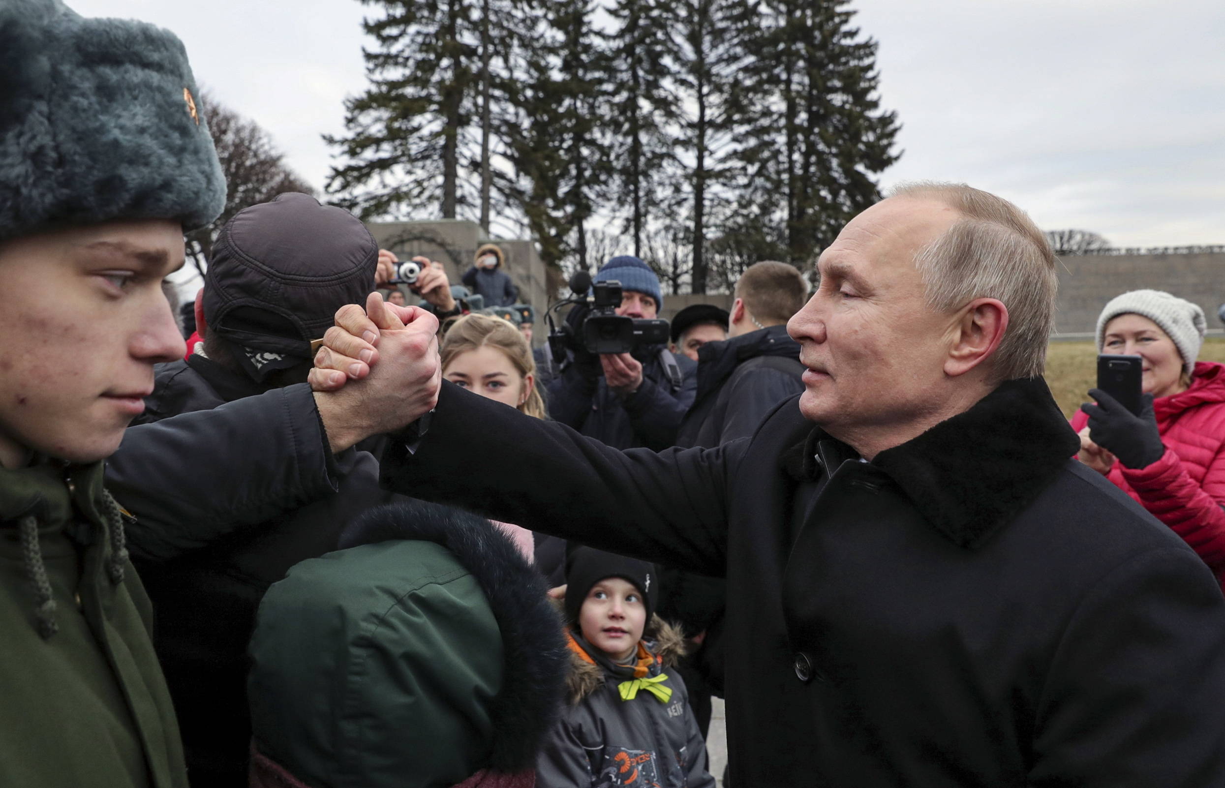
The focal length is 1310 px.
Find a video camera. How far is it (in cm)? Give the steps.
Position in the image: (601, 321)
Edge pixels: (546, 313), (668, 335)
Span in pixels = √((668 - 546)² + (335 - 313)²) = 124 px
Physical span ≈ 30.2 cm
Depth = focal length · physical span / span in pixels = 1310 · 30.2 / 124 = 319.0 cm
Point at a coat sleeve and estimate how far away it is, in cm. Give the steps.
Position in the image: (571, 482)
Edge pixels: (390, 442), (725, 519)
Span in pixels = √((725 - 390)² + (519 - 442)²) = 344 px
Physical span ≈ 47.3 cm
Depth = focal length · physical span / span in pixels = 1310 · 47.3 / 344 = 180.1 cm
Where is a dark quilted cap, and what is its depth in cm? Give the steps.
Position in the image: (287, 273)
Edge pixels: (207, 322), (364, 226)
Span in pixels = √((364 - 207)² + (322 - 226)²) = 184 px
Physical span ≈ 23.1 cm
Depth = focal length · physical span / span in pixels = 1310 · 23.1 / 184 = 164.5 cm
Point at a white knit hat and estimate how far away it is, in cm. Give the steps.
Position in the image: (1164, 317)
Edge pixels: (1110, 302), (1203, 335)
Span in pixels = √((1203 - 1110)² + (335 - 302)²) = 99 px
Physical span ≈ 23.0 cm
Depth = focal length · physical span / span in pixels = 1310 · 23.0 / 99 = 304.3 cm
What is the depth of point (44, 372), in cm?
129.6
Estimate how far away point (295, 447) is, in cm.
151.4
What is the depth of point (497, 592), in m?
1.50
